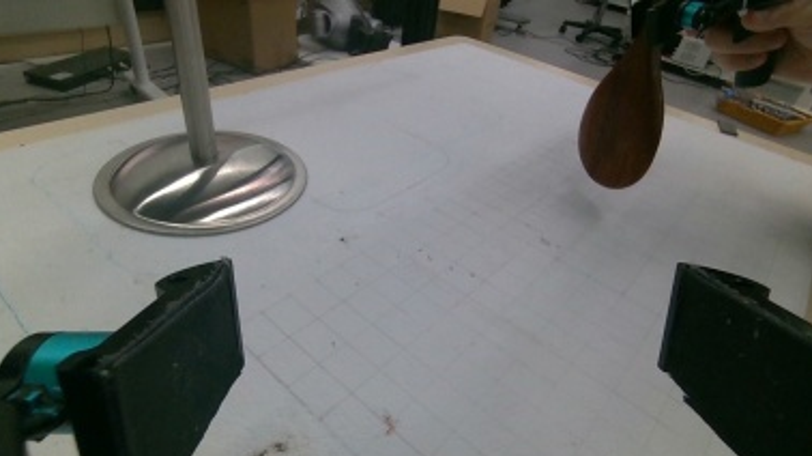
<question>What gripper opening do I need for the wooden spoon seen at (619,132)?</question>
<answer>About 53 mm</answer>
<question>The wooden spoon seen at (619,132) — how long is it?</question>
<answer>About 102 mm</answer>
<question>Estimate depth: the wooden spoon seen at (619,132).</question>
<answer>About 338 mm</answer>
